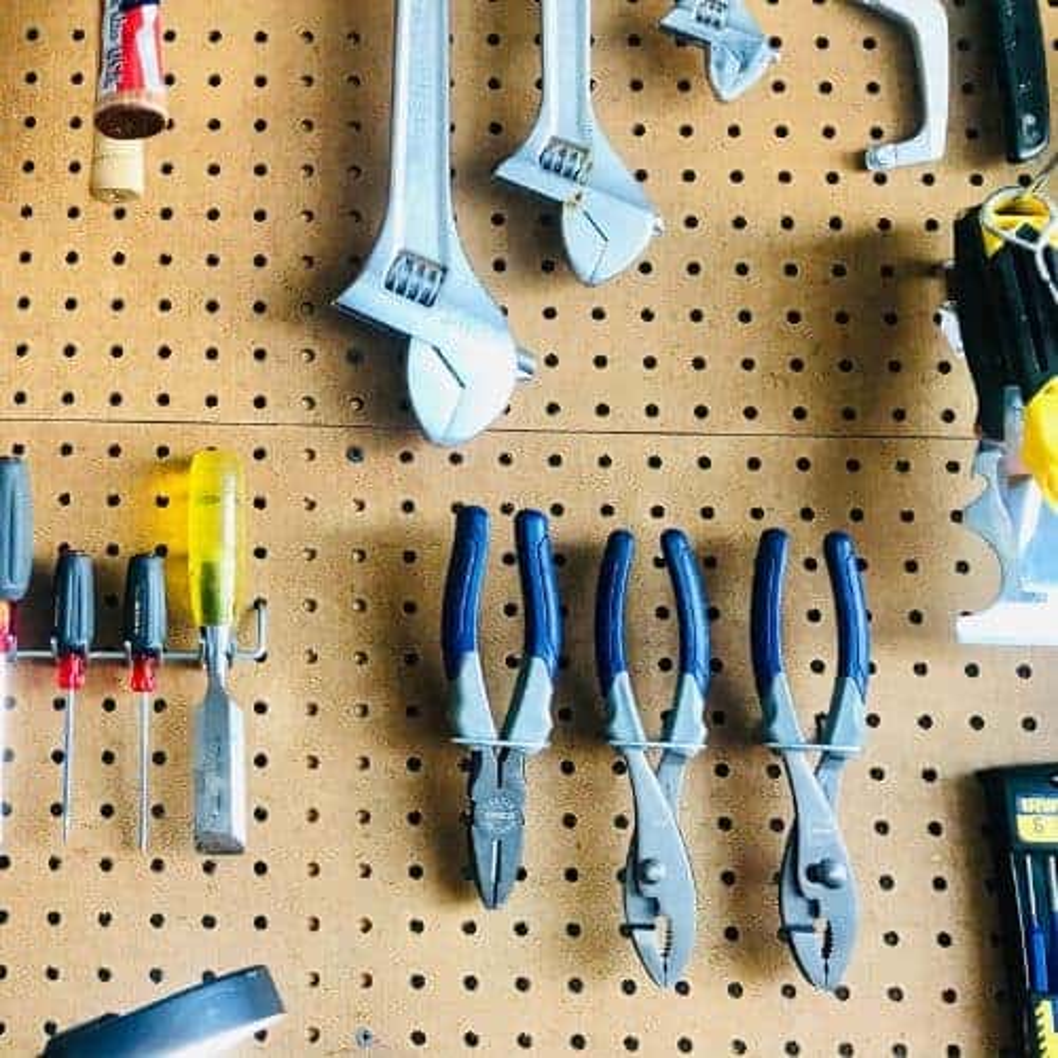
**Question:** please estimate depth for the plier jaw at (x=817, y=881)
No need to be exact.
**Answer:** Around 1.3 m.

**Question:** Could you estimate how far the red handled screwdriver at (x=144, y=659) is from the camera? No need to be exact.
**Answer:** Around 1.3 m.

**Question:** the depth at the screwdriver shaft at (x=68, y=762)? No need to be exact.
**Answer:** Around 1.3 m.

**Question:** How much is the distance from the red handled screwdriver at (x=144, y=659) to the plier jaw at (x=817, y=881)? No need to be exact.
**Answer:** Around 0.4 m.

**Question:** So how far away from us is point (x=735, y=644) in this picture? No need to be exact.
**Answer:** Around 1.3 m.

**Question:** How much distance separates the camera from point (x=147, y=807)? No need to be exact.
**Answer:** Around 1.3 m.

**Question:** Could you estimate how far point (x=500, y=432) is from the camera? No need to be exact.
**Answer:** Around 1.4 m.

